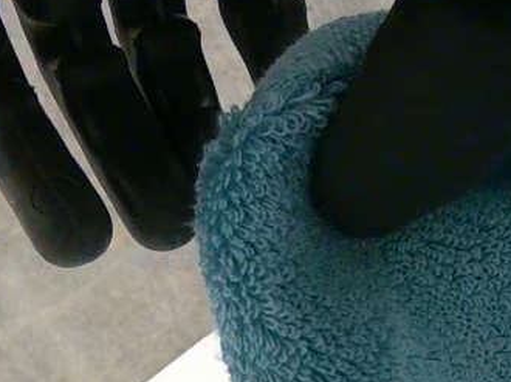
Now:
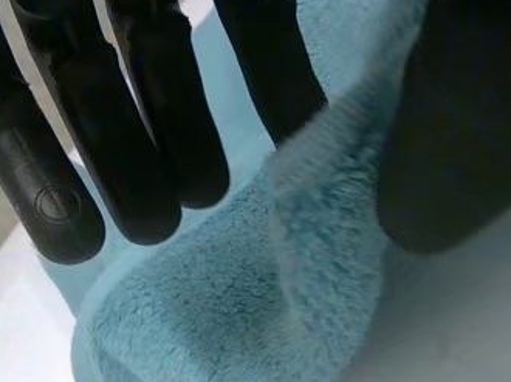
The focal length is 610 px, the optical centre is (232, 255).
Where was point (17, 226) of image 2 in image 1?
out of view
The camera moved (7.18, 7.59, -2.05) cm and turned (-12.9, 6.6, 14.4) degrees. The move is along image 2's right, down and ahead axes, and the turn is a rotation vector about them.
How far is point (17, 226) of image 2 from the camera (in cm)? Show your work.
Match in image 1: out of view, so can't triangulate
Estimated depth ≈ 67.2 cm
